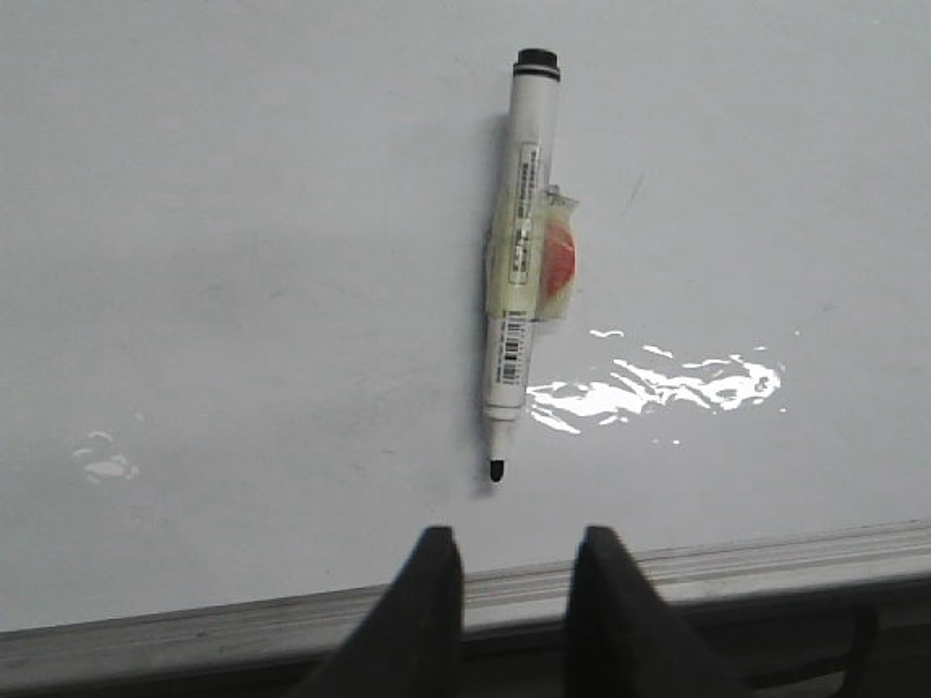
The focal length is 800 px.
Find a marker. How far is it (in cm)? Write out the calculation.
Pixel: (515, 242)
Edge pixels: (493, 480), (535, 49)
Apparent size = sqrt((535 - 493)**2 + (480 - 49)**2) = 433 px
True size ~ 13.6 cm
Depth = focal length * true size / apparent size = 800 * 13.6 / 433 = 25.1 cm
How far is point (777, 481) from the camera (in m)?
0.288
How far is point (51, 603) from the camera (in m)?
0.265
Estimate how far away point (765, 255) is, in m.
0.285
